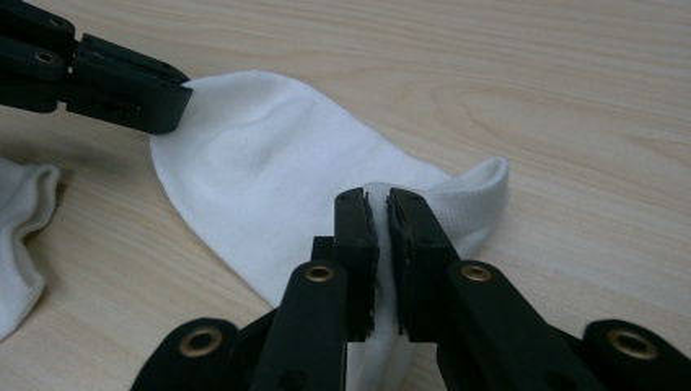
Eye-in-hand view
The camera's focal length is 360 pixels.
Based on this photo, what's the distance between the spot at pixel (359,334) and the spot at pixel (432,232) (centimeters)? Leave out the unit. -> 2.7
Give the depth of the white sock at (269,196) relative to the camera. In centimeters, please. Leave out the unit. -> 13.4
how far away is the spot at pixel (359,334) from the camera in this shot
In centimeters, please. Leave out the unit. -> 7.7
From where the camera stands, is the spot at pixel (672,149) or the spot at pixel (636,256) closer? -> spot at pixel (636,256)
